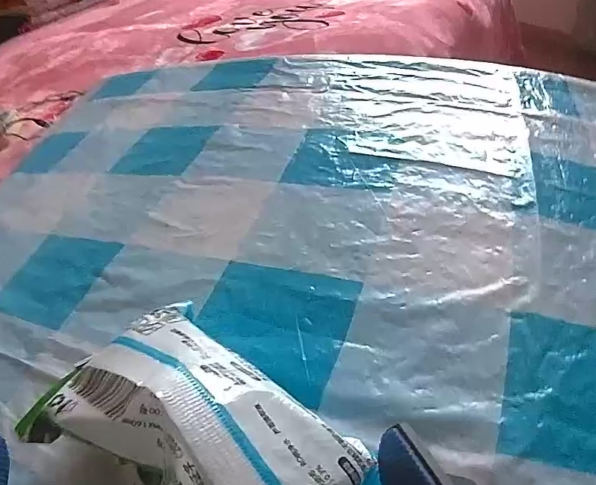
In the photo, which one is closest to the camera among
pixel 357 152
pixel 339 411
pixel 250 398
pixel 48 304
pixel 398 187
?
pixel 250 398

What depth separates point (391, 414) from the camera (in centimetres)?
13.3

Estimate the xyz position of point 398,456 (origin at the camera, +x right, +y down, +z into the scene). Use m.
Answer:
(0.025, 0.048, 0.097)

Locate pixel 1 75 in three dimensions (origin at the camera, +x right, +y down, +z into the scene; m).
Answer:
(-0.766, -0.488, 1.010)

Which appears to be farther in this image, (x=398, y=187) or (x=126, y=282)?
(x=398, y=187)

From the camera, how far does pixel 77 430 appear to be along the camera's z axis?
3.97 inches

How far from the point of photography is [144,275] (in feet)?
0.630

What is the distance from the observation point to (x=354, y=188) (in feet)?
0.715

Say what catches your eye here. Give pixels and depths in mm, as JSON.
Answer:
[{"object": "green-and-white packet", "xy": [232, 468], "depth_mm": 88}]

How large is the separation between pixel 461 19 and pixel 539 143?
710mm

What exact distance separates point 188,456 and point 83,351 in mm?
96

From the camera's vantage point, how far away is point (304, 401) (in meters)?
0.139

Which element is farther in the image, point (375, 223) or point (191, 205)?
point (191, 205)

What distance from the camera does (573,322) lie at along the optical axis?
5.82 inches

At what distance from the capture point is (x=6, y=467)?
0.088 metres

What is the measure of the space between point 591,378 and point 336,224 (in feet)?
0.399

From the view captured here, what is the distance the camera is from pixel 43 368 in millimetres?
159

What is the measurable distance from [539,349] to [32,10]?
2.042 meters
